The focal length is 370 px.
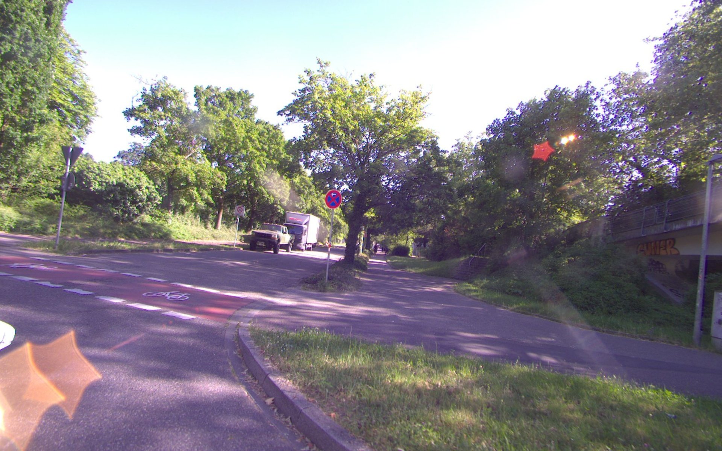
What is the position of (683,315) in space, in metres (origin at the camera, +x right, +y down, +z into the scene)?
(10.25, 2.44, 11.86)

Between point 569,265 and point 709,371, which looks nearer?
point 709,371

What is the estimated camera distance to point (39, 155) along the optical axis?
60.0 feet

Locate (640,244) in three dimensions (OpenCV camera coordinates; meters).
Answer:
(13.73, 0.43, 18.35)

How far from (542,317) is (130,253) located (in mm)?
14545

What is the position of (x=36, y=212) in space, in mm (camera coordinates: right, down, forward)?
(-15034, -1009, 17092)

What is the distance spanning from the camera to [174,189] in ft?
86.1

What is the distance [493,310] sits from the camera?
11.2 metres

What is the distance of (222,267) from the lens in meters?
13.5

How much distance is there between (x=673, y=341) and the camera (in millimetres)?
9214

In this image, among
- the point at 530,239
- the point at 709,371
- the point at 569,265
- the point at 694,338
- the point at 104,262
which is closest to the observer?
the point at 709,371

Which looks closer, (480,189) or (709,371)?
(709,371)

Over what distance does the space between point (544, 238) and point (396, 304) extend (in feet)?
39.1

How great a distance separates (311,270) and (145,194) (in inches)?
458

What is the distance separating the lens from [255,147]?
98.6 feet

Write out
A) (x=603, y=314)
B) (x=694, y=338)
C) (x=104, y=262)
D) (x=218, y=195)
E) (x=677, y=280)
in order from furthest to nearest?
(x=218, y=195) > (x=677, y=280) > (x=603, y=314) > (x=104, y=262) > (x=694, y=338)

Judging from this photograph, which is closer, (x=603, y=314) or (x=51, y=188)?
(x=603, y=314)

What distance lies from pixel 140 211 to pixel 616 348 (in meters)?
23.9

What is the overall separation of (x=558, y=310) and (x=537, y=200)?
36.9 feet

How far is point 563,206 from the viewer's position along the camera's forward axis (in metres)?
20.0

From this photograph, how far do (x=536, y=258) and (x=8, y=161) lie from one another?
85.4 ft

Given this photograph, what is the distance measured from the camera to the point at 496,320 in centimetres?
965

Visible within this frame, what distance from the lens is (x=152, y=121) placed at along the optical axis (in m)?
25.5
